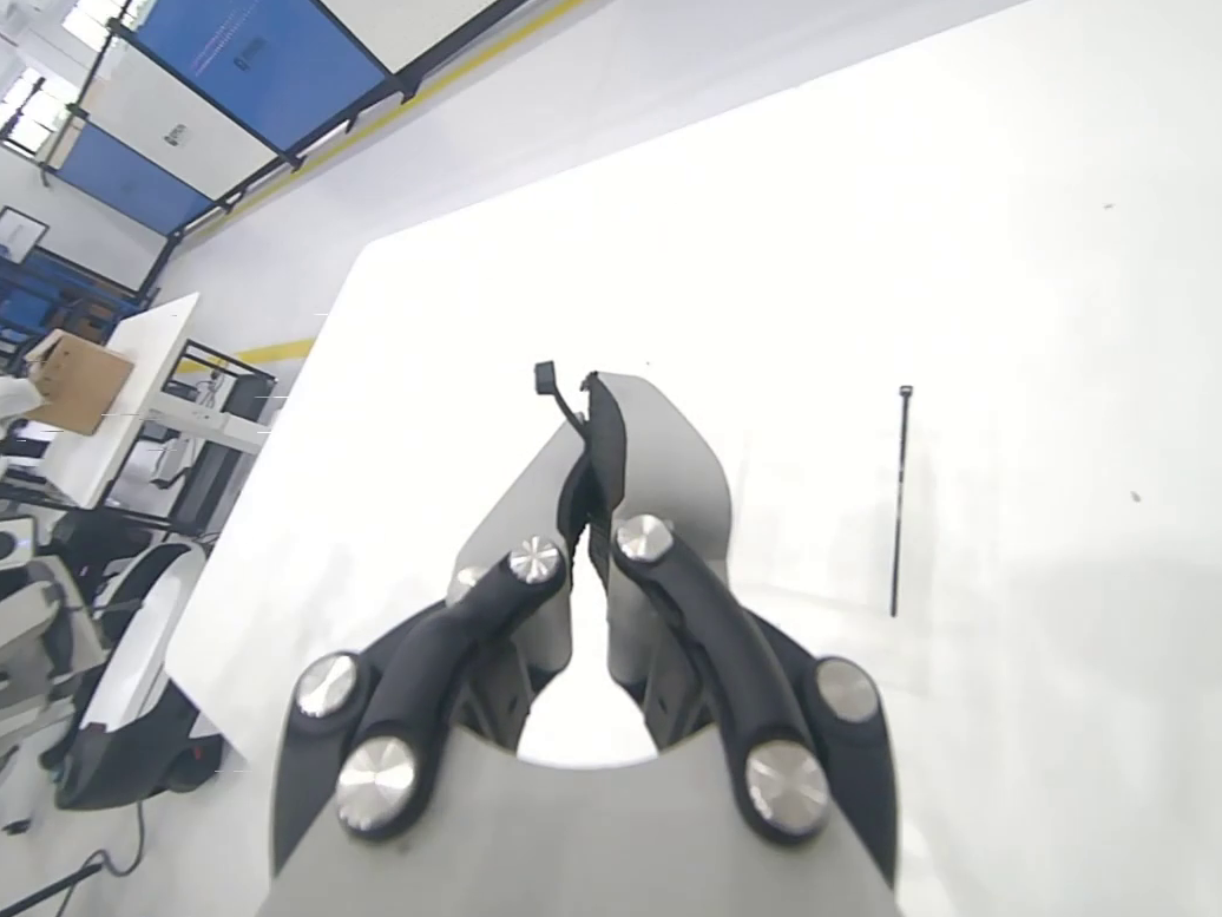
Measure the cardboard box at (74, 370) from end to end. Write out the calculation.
True size ≈ 23.6 cm
Edges: (49, 424), (89, 341)
Apparent size = √((89 − 49)² + (424 − 341)²) = 92 px
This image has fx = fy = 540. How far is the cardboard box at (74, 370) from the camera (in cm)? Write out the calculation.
Distance from the camera = focal length × true size ÷ apparent size = 540 × 23.6 ÷ 92 = 138.5 cm
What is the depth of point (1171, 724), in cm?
17.7
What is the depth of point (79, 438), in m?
1.495
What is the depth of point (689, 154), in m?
0.426
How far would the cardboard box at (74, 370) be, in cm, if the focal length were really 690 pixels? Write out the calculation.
Distance from the camera = focal length × true size ÷ apparent size = 690 × 23.6 ÷ 92 = 177.0 cm
